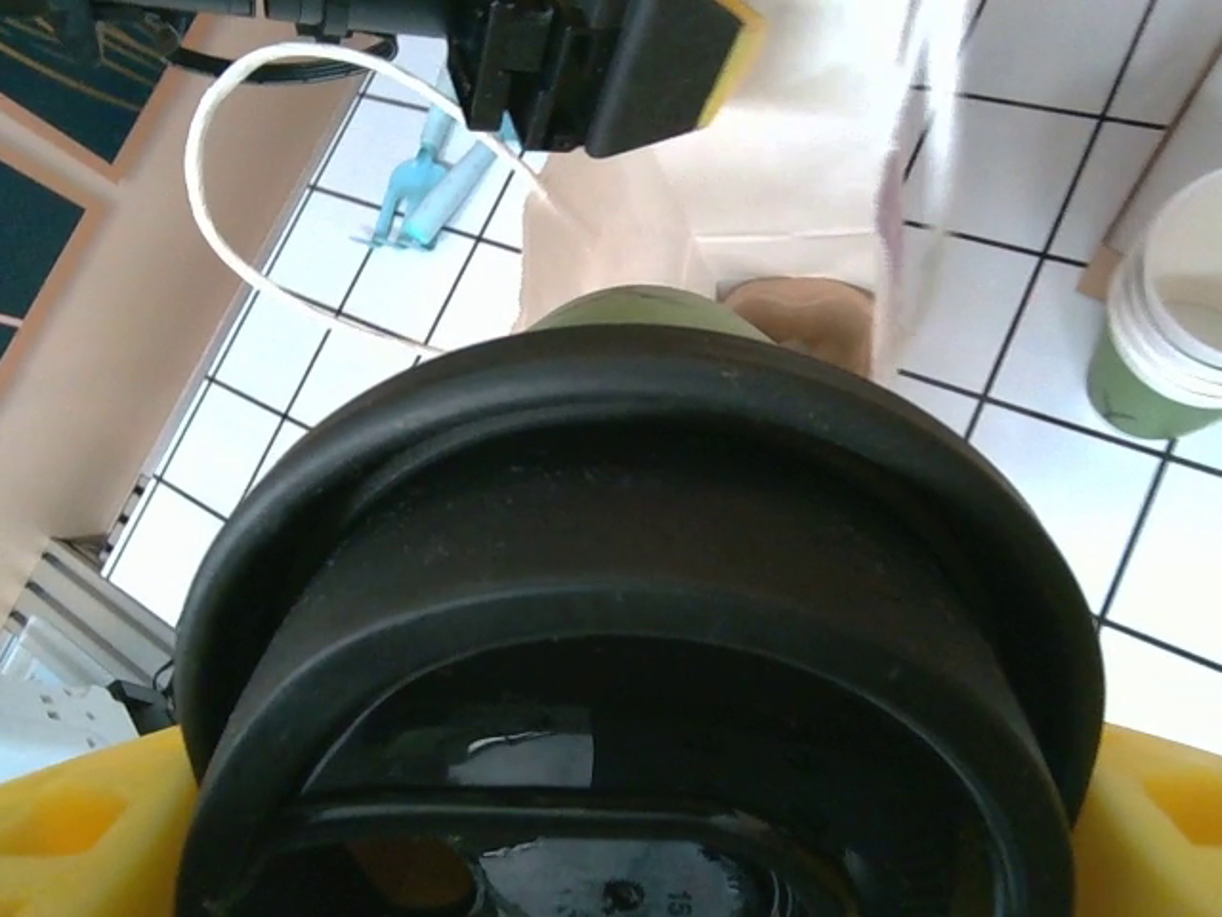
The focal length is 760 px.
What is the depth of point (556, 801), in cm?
6.2
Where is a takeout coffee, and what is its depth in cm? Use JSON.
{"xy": [631, 631], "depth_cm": 5.5}
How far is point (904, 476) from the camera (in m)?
0.07
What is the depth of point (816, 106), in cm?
30.0
